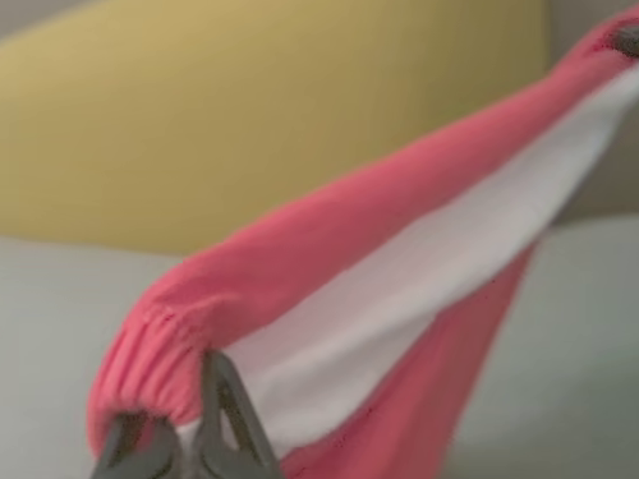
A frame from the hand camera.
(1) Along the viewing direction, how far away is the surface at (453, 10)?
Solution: 64.3 centimeters
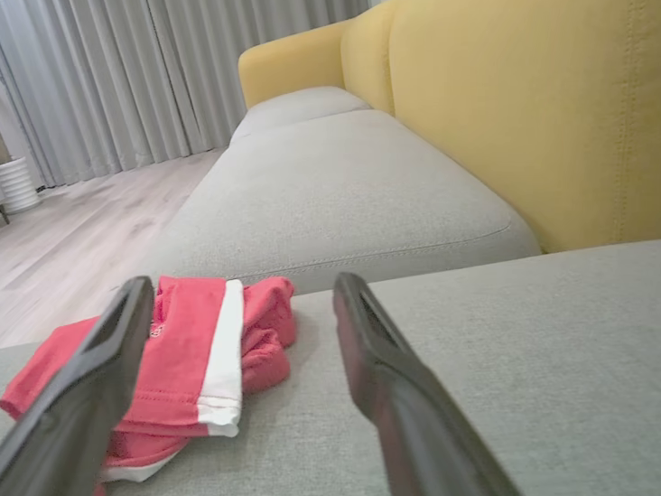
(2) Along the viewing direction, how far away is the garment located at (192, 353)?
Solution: 25.6 centimeters
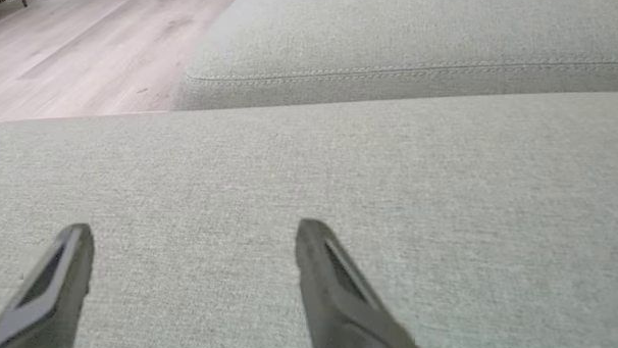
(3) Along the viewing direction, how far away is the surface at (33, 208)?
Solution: 25.5 centimeters
